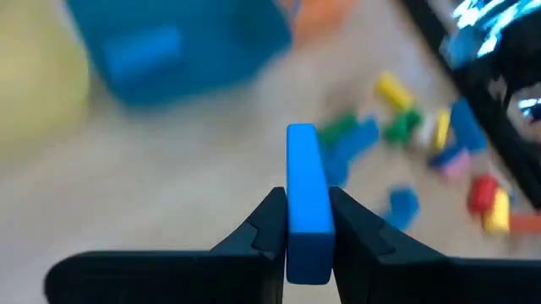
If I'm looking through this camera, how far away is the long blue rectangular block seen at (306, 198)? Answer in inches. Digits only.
3.5
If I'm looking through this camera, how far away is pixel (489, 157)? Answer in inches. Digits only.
19.5
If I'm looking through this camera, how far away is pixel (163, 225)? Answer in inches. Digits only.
9.6
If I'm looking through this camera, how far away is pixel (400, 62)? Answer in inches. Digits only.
18.1
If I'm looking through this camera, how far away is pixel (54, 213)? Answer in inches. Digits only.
8.5
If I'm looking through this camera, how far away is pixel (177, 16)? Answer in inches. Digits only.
12.1
